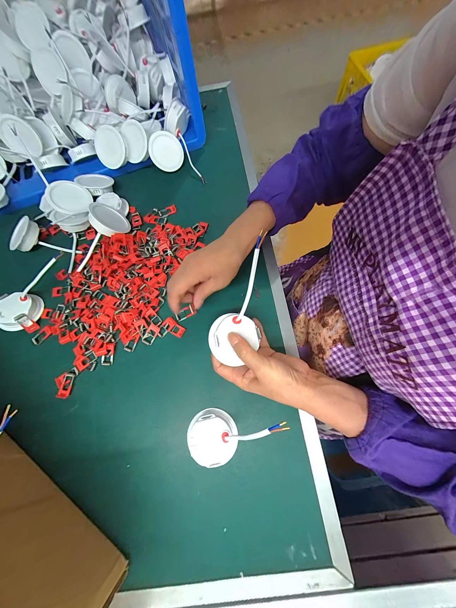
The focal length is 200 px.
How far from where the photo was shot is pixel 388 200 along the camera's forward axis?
0.655ft

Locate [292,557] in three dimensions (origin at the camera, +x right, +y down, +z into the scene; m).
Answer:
(0.080, 0.314, 0.253)

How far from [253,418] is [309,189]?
1.158 ft

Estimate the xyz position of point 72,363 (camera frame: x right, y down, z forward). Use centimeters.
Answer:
(-26.2, 10.0, 34.5)

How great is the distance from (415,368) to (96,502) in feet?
1.378

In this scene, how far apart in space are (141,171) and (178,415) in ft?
1.697

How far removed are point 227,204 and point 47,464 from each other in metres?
0.553

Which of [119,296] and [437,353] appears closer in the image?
[437,353]

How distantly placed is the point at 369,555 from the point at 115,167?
31.13 inches

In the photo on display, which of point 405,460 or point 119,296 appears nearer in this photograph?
point 405,460

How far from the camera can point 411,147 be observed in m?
0.180

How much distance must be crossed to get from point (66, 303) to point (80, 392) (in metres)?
0.163

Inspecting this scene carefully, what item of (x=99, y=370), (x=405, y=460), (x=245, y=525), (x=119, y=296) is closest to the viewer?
(x=405, y=460)

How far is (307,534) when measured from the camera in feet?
0.848

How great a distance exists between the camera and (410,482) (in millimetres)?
214

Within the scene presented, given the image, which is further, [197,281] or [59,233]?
[59,233]

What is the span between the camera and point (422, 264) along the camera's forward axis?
0.172 meters

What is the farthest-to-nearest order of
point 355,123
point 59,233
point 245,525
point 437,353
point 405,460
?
point 59,233 → point 245,525 → point 355,123 → point 405,460 → point 437,353

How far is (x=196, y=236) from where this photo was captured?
398mm

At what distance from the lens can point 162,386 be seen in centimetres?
33.0

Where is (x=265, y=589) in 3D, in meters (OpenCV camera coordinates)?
(0.045, 0.347, 0.248)

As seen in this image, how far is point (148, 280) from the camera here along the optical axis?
38.0 cm

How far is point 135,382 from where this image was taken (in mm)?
332
